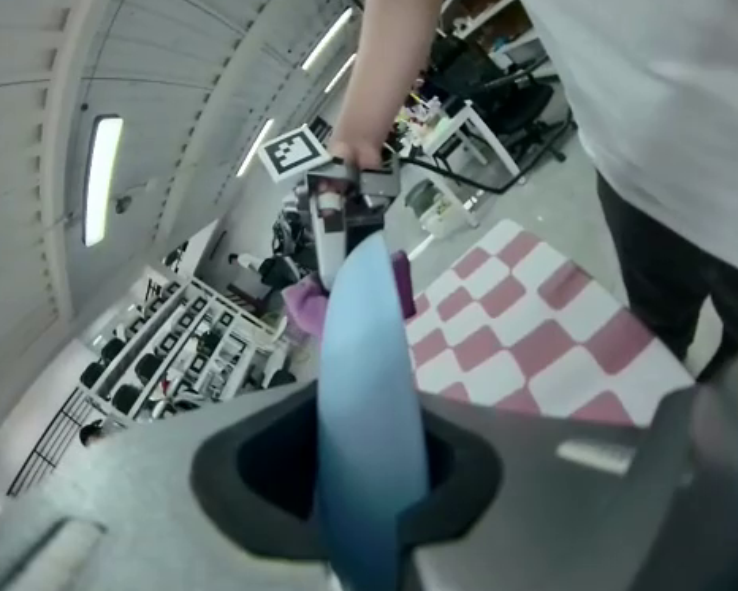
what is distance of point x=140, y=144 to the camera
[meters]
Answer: 1.525 m
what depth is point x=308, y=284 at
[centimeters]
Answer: 21.5 cm
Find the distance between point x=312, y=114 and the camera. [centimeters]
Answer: 416.8 cm
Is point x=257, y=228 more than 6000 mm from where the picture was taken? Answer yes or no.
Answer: no
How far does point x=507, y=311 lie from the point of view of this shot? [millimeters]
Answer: 438 mm
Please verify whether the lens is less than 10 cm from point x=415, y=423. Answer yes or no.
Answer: yes
